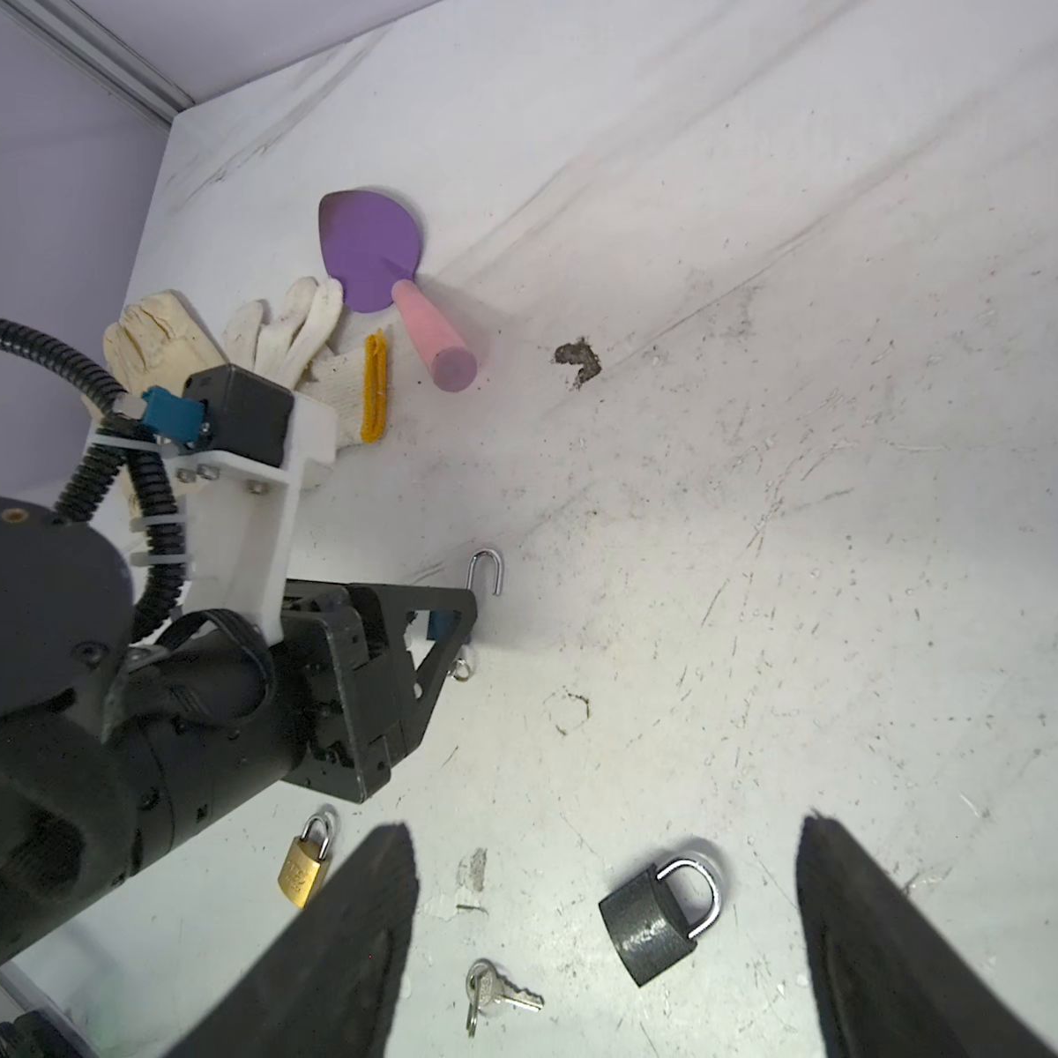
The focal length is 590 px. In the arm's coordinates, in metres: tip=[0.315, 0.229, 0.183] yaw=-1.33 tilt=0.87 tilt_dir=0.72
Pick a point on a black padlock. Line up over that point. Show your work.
Black padlock: pixel (651, 935)
Going straight down, the gripper lands at: (790, 754)
Error right in the image ≈ -0.056 m
Error up in the image ≈ -0.064 m
Image right, in the arm's axes = (cos(yaw), sin(yaw)) = (cos(-1.33), sin(-1.33)) = (0.238, -0.971)
Image up, in the arm's axes = (-sin(yaw), cos(yaw)) = (0.971, 0.238)
Move = error right * image right + error up * image up = -0.056 * (0.238, -0.971) + (-0.064) * (0.971, 0.238) = (-0.075, 0.039) m
Goal = tip + move = (0.315, 0.229) + (-0.075, 0.039) = (0.240, 0.268) m
Distance to move = sqrt((-0.075)^2 + 0.039^2) = 0.085 m
Lined up already (within 0.02 m)? 0.085 >= 0.02, so no
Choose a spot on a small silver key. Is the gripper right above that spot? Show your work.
Small silver key: pixel (494, 989)
Going straight down, the gripper lands at: (790, 754)
Error right in the image ≈ -0.140 m
Error up in the image ≈ -0.100 m
Image right, in the arm's axes = (cos(yaw), sin(yaw)) = (cos(-1.33), sin(-1.33)) = (0.238, -0.971)
Image up, in the arm's axes = (-sin(yaw), cos(yaw)) = (0.971, 0.238)
Move = error right * image right + error up * image up = -0.140 * (0.238, -0.971) + (-0.100) * (0.971, 0.238) = (-0.130, 0.112) m
Goal = tip + move = (0.315, 0.229) + (-0.130, 0.112) = (0.185, 0.341) m
Distance to move = sqrt((-0.130)^2 + 0.112^2) = 0.172 m
Lined up (within 0.02 m)? 0.172 >= 0.02, so no
